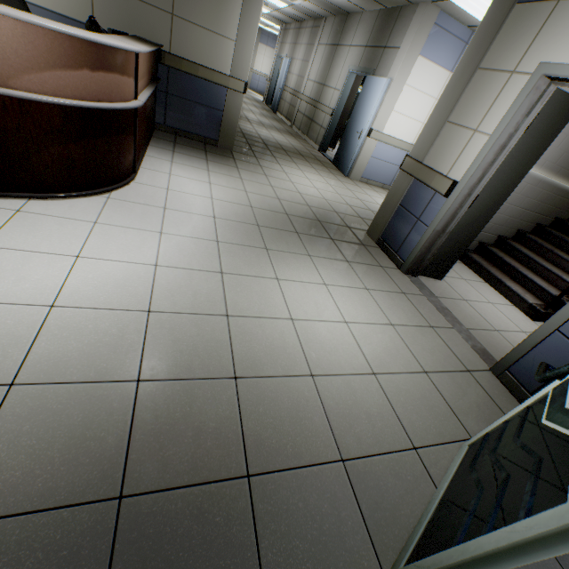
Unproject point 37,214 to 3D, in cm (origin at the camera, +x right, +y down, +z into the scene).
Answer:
(-191, -54, 220)

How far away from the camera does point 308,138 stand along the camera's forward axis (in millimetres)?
9469

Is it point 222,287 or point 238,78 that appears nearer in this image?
point 222,287

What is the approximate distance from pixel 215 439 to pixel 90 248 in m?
1.67

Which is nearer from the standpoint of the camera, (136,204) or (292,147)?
(136,204)

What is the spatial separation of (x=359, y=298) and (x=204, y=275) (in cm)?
147

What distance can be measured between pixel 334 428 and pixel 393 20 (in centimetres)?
809

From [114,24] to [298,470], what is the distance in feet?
19.4

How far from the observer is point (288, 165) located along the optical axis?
19.8 feet

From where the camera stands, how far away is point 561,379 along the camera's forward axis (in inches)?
52.3

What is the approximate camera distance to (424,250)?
335cm

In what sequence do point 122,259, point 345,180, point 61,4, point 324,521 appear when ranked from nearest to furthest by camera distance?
point 324,521, point 122,259, point 61,4, point 345,180

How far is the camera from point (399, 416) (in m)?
1.80

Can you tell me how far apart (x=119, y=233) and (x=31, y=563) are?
203cm

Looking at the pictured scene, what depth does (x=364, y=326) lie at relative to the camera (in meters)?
2.43

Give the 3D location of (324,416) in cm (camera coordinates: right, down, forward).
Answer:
(23, 76, 163)

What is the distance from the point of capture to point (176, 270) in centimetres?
221

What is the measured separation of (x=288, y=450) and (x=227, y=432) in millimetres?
318

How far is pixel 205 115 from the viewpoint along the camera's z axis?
503 centimetres

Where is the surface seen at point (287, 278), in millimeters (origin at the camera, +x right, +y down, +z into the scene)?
(29, -53, 2623)

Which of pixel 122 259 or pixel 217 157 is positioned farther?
pixel 217 157

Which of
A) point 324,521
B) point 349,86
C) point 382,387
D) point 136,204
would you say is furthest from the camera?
point 349,86

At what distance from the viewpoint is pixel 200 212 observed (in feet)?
10.2
